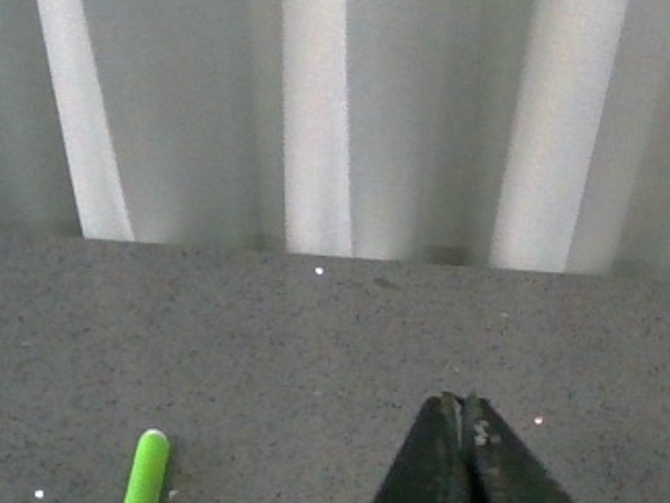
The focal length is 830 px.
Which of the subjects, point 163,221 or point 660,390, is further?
point 163,221

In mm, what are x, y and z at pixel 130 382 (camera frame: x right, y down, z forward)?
(-113, 73, 463)

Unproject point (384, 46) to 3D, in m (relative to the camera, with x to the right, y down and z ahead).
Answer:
(0.029, -0.119, 0.478)

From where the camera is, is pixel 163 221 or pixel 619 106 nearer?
pixel 619 106

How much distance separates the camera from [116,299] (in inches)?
20.70

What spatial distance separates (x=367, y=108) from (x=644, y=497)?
0.266 metres

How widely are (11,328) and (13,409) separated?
7.1cm

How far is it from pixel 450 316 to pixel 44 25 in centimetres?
30.1

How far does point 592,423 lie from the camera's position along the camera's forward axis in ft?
1.457

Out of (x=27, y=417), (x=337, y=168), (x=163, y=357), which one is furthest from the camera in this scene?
(x=337, y=168)

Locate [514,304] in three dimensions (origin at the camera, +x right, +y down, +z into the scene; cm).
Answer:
(11.7, 3.4, 53.1)

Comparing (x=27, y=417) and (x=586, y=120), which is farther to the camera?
(x=586, y=120)

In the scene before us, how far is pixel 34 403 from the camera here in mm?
448

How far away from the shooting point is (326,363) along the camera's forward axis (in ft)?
1.572

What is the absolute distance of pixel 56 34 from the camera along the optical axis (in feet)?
1.597

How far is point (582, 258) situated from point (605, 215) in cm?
3.5

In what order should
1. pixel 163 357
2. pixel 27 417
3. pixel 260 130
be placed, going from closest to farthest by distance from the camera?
pixel 27 417 < pixel 163 357 < pixel 260 130

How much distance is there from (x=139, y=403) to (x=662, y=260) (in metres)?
0.384

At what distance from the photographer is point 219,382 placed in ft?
1.523

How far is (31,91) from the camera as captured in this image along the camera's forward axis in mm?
566

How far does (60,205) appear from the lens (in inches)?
24.11

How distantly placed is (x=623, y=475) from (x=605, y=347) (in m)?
0.102

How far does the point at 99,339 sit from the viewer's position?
0.493 metres
